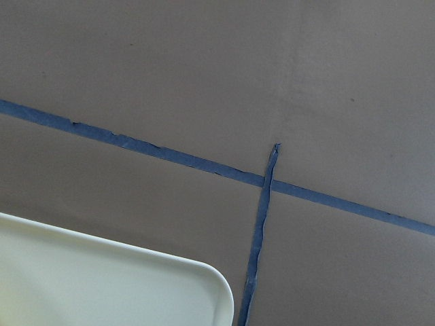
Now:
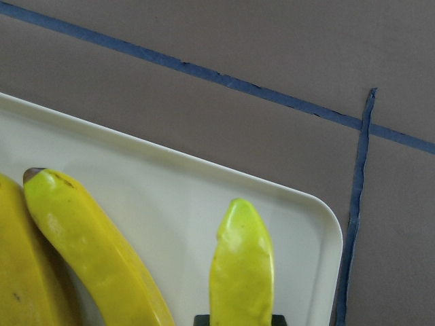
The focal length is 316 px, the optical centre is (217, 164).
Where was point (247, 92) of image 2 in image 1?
[145, 152]
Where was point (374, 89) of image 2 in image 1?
[278, 145]
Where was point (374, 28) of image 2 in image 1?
[281, 81]
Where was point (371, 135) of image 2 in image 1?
[273, 191]
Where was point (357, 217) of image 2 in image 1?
[255, 277]
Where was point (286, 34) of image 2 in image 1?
[189, 89]
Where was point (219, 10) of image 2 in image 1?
[116, 63]
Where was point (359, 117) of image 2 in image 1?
[262, 174]
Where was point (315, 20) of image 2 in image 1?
[221, 73]
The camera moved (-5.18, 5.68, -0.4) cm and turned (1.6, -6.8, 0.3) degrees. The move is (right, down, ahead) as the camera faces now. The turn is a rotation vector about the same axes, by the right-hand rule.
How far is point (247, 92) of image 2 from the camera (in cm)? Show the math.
Match in image 1: (145, 152)
Lens distortion: small
With the camera's turn undone = (145, 152) rotated by (-1.6, 6.8, -0.3) degrees = (184, 161)
Disparity in y = 161 - 92 = 69 px
Pixels from centre = 161 - 164 = -3 px
Depth = (focal length × move down - pixels from centre × move ahead) / disparity = (316 × 5.68 - (-3) × (-0.4)) / 69 = (1794.88 - 1.2) / 69 = 1793.68 / 69 = 26.0 cm
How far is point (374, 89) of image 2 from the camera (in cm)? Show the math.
Match in image 1: (278, 145)
Lens distortion: small
With the camera's turn undone = (278, 145) rotated by (-1.6, 6.8, -0.3) degrees = (318, 153)
Disparity in y = 153 - 89 = 64 px
Pixels from centre = 153 - 164 = -11 px
Depth = (focal length × move down - pixels from centre × move ahead) / disparity = (316 × 5.68 - (-11) × (-0.4)) / 64 = (1794.88 - 4.4) / 64 = 1790.48 / 64 = 28.0 cm
